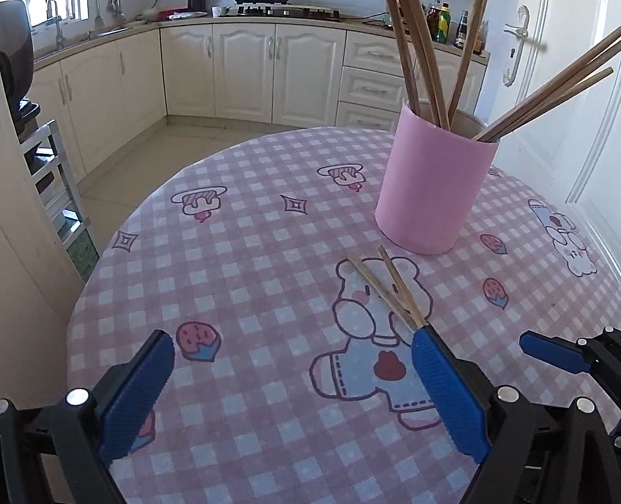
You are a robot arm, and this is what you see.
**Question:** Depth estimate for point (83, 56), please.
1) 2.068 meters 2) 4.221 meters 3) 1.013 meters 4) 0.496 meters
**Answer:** 3

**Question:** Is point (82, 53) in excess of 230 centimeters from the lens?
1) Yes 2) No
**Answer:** 2

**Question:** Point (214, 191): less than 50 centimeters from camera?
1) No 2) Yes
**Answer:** 2

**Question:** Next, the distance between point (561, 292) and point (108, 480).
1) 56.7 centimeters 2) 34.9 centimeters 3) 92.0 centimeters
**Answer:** 2

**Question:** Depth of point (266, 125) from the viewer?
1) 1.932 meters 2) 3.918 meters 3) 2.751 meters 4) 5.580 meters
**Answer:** 1

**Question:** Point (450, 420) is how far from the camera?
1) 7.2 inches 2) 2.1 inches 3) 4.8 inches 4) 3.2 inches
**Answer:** 4

